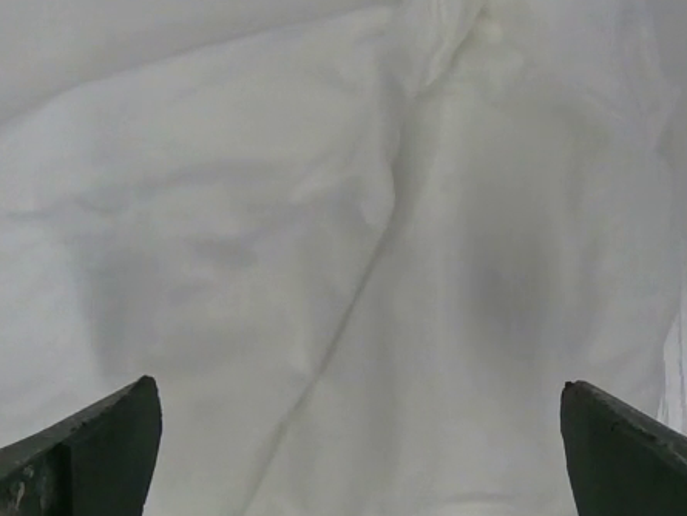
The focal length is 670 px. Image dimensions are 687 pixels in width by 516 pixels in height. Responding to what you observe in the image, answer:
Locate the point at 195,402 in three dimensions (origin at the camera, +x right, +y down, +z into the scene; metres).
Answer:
(-0.056, 0.055, 0.252)

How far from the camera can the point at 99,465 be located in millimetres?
113

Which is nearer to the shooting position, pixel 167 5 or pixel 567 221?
pixel 567 221

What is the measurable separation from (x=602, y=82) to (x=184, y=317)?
6.66 inches

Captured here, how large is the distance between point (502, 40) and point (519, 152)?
0.038m

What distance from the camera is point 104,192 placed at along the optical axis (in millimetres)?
261

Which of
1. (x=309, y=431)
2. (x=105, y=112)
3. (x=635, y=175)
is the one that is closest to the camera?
(x=635, y=175)

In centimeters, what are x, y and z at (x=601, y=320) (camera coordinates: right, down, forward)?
(8.7, 2.1, 21.9)

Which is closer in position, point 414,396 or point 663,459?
point 663,459

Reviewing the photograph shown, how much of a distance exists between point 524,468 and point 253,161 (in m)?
0.145

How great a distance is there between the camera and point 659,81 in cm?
21.6

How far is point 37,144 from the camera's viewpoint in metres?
0.268

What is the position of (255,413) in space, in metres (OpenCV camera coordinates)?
(-0.032, 0.058, 0.246)

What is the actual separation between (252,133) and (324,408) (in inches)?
4.06

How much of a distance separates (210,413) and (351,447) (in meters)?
0.055

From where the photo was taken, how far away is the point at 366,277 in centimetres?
23.7

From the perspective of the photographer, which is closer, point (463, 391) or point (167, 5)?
point (463, 391)

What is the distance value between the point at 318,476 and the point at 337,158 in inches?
4.53

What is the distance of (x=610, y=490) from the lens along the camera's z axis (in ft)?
0.373

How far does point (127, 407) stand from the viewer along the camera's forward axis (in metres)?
0.127

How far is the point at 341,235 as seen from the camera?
23.9 cm

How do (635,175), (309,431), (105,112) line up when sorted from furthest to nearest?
1. (105,112)
2. (309,431)
3. (635,175)

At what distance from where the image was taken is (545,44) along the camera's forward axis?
0.737 ft
